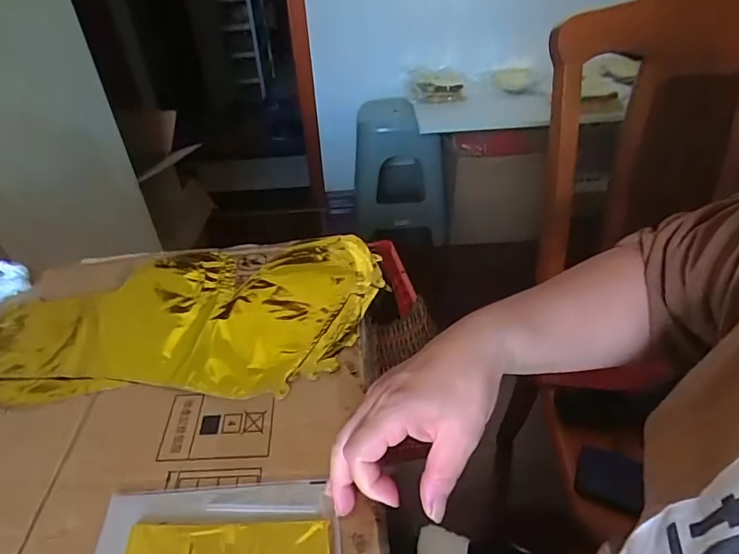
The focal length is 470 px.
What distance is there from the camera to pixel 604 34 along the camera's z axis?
80.5cm

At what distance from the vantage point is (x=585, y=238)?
0.945 meters

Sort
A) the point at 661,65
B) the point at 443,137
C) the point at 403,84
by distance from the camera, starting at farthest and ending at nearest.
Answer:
the point at 403,84
the point at 443,137
the point at 661,65

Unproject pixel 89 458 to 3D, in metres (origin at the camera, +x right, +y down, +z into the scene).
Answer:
(-0.223, 0.145, 0.353)

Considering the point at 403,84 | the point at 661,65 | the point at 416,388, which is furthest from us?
the point at 403,84

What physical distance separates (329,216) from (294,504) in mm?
2310

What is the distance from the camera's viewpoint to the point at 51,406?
15.61 inches

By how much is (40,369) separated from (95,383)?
0.247ft

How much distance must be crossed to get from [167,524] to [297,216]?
2.309 metres

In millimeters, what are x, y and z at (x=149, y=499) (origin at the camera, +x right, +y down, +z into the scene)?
(-160, 163, 326)

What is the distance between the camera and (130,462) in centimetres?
35.4

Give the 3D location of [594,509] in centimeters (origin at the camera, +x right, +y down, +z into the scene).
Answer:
(31.3, 32.7, 68.8)

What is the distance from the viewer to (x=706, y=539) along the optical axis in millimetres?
211

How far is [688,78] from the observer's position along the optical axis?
84.1 cm

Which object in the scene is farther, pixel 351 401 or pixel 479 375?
pixel 351 401

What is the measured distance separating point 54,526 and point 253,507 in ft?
0.469

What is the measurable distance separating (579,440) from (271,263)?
535 millimetres

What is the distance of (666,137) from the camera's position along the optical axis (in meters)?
0.882

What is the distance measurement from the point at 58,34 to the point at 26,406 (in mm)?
1085

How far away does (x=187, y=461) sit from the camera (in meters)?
0.355

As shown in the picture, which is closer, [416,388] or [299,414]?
[416,388]

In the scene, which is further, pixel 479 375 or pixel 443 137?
pixel 443 137

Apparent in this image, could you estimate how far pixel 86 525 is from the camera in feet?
1.024
